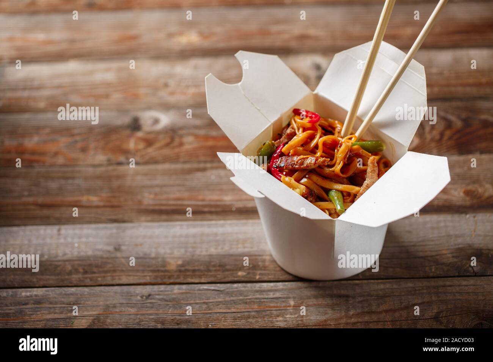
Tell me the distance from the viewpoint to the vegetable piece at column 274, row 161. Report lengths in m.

0.479

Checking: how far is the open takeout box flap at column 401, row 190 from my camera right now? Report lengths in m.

0.420

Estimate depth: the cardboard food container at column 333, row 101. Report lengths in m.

0.496

